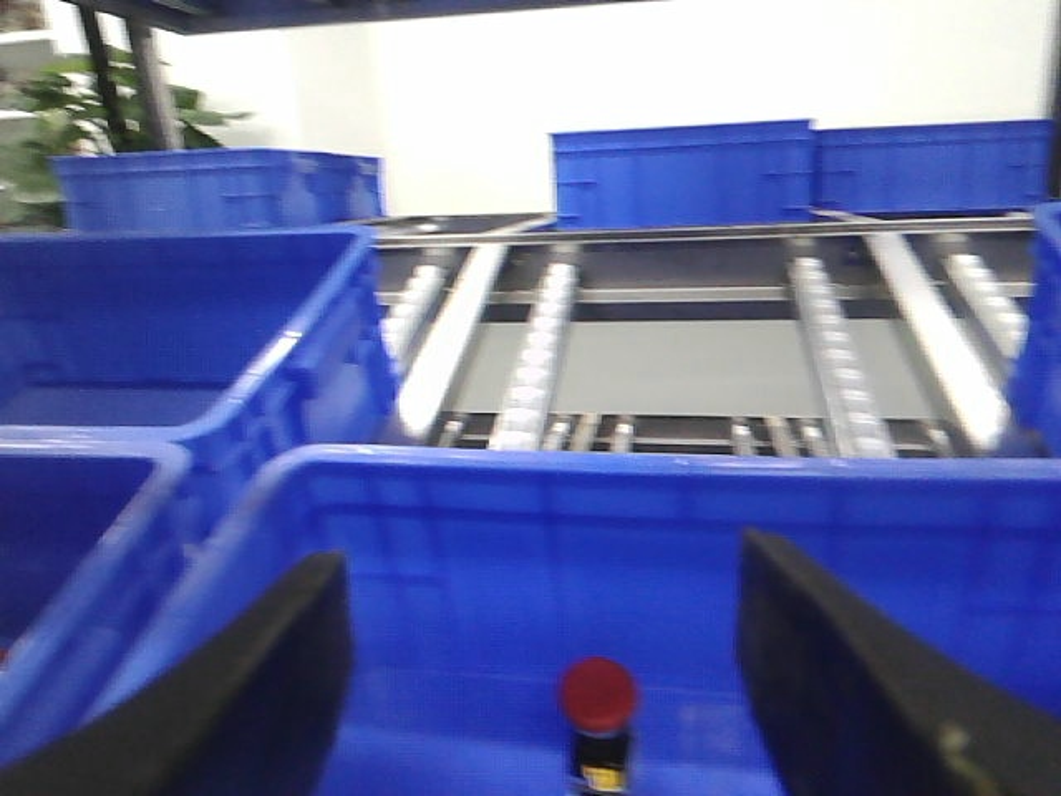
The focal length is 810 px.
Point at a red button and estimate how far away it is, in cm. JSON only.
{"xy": [599, 689], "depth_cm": 39.4}
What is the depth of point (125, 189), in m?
1.52
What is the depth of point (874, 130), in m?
1.64
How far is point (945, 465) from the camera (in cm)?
38.0
